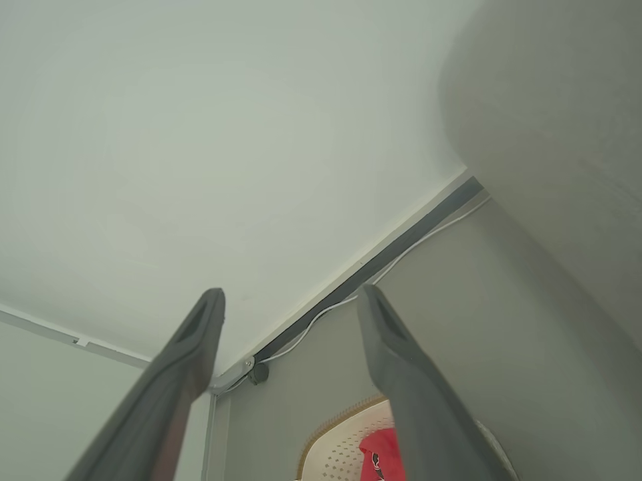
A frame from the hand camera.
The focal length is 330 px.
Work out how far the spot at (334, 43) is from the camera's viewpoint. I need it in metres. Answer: Roughly 0.539 meters.
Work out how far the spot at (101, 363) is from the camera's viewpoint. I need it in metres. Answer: Roughly 0.821 meters.
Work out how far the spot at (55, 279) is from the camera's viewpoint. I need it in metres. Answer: Roughly 0.713 meters.
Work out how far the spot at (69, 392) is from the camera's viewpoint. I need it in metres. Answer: Roughly 0.719 meters.
